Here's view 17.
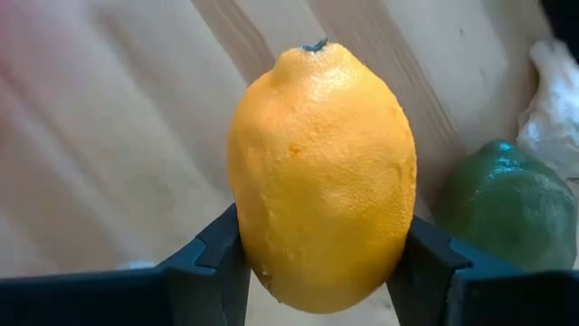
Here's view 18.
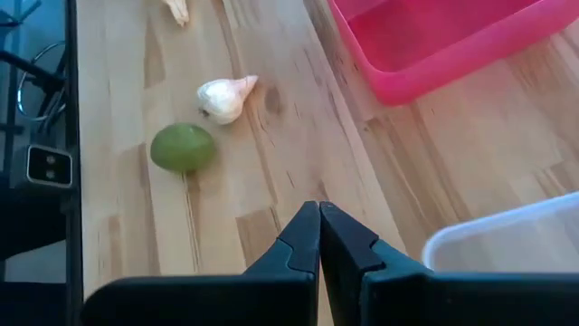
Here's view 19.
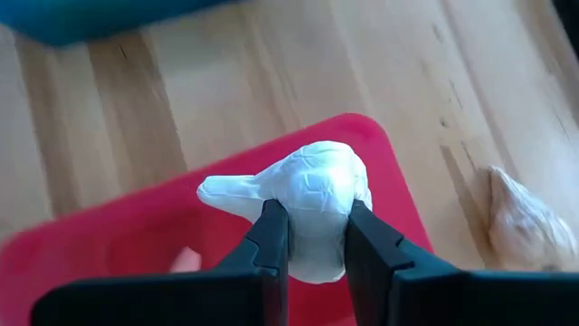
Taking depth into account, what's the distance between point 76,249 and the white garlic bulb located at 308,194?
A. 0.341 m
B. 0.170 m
B. 0.170 m
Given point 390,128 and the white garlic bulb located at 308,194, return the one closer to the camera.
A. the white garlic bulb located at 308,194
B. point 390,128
A. the white garlic bulb located at 308,194
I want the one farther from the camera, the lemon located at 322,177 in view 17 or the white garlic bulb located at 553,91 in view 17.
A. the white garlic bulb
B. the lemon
A. the white garlic bulb
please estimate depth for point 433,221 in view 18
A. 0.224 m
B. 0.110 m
A. 0.224 m
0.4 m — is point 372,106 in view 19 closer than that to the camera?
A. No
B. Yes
B. Yes
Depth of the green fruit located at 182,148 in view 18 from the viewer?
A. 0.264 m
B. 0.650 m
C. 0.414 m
A. 0.264 m
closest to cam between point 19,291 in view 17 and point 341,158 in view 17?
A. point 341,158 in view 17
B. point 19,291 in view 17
B. point 19,291 in view 17
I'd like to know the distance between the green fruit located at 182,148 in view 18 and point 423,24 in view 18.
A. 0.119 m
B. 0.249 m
B. 0.249 m
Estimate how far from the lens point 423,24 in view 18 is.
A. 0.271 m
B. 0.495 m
A. 0.271 m
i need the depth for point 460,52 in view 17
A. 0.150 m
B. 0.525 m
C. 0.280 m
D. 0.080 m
A. 0.150 m
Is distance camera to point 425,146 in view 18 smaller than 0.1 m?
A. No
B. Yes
A. No
